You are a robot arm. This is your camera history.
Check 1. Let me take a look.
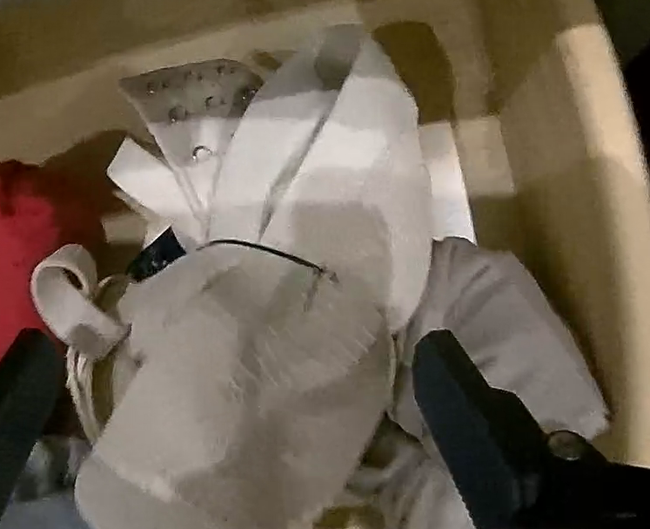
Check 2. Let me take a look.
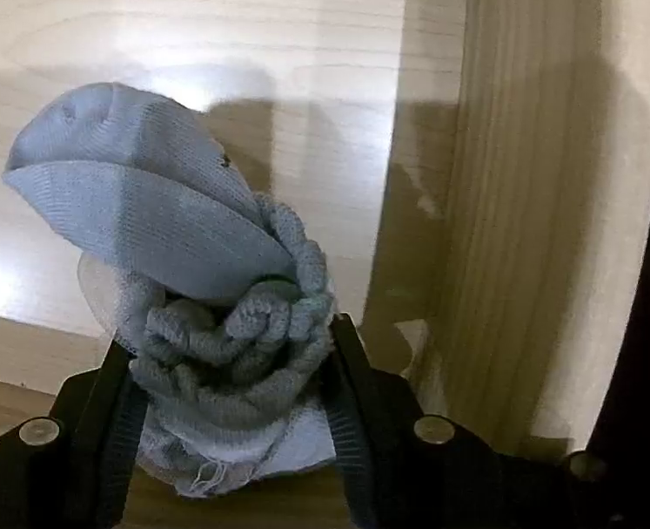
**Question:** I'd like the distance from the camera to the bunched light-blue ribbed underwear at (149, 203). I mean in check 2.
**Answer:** 97 mm

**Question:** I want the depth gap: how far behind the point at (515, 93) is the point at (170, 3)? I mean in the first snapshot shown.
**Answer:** 31 mm

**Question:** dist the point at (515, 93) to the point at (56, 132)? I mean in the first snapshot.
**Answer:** 173 mm

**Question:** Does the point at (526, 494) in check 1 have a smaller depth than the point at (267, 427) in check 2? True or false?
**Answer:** true

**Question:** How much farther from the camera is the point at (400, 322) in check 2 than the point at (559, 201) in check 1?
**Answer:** 27 mm

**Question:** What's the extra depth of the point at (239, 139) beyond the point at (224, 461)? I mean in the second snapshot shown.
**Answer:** 35 mm

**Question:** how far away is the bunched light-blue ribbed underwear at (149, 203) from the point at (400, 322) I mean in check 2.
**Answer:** 96 mm

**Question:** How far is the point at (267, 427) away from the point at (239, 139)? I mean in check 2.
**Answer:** 81 mm

